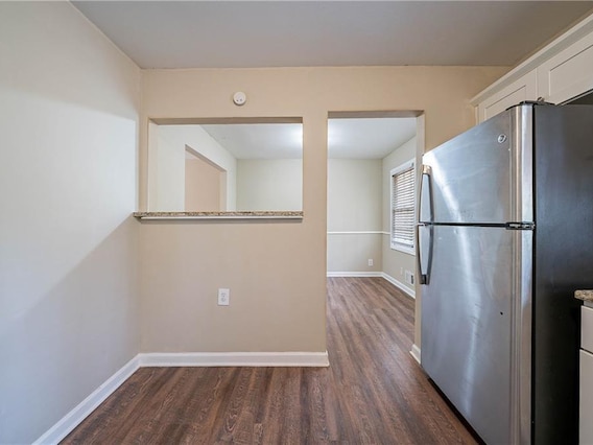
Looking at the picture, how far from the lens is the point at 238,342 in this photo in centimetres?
198

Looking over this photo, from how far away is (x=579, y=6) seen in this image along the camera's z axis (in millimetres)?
1377

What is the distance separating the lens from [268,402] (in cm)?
157

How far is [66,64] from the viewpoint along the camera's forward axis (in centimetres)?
137

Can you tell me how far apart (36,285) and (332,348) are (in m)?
1.98

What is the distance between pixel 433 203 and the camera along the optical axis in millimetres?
1614

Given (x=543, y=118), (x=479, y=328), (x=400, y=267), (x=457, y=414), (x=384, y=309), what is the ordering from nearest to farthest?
(x=543, y=118) → (x=479, y=328) → (x=457, y=414) → (x=384, y=309) → (x=400, y=267)

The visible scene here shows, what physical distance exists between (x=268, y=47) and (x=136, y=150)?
1.20 m

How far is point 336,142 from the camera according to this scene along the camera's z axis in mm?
4188

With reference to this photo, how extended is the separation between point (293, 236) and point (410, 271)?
2.71 meters

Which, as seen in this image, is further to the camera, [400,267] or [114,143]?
[400,267]

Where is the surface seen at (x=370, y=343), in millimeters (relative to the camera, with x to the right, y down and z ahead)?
(663, 1085, 2337)

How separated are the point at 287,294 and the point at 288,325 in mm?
237

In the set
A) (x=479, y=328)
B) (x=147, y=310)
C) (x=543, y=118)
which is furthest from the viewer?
(x=147, y=310)

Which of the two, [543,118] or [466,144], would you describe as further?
[466,144]

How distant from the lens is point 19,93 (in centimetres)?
113

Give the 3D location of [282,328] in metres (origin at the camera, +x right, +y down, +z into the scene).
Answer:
(-0.11, 0.80, 1.98)

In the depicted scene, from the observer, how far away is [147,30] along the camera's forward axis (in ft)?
5.25

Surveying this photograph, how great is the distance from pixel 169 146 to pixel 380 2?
2.11 meters

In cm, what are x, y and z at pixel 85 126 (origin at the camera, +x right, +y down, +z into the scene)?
(-118, -53, 147)

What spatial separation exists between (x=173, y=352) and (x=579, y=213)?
8.19 feet

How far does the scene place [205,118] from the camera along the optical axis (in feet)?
6.63

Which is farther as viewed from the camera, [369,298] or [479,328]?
[369,298]
